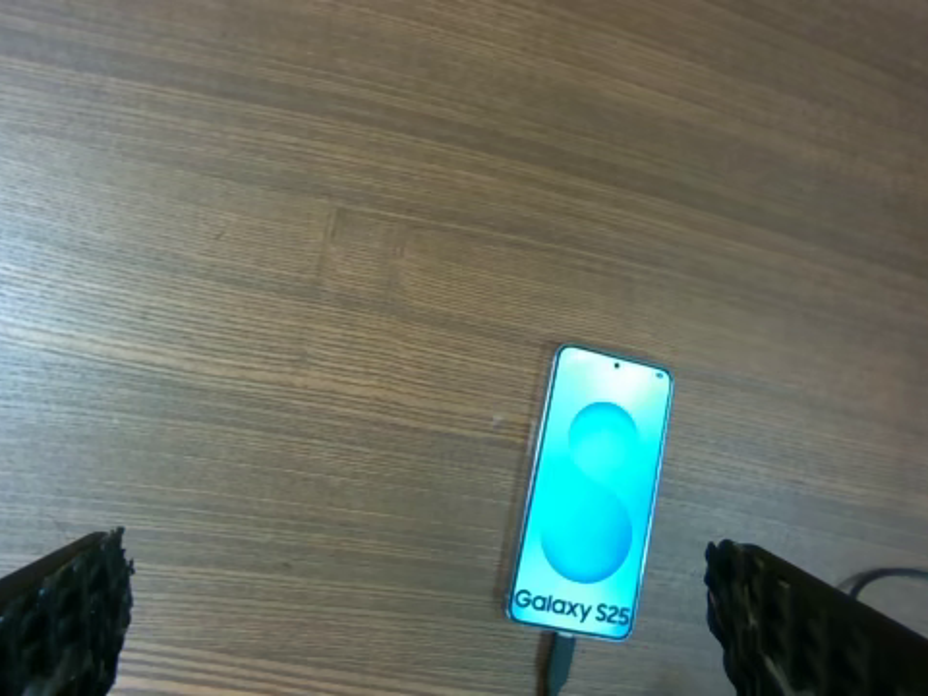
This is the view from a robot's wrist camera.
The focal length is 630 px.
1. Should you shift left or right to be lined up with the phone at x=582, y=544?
I'm going with right.
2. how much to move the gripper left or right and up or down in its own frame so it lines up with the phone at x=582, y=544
You'd move 7.9 cm to the right and 16.2 cm down.
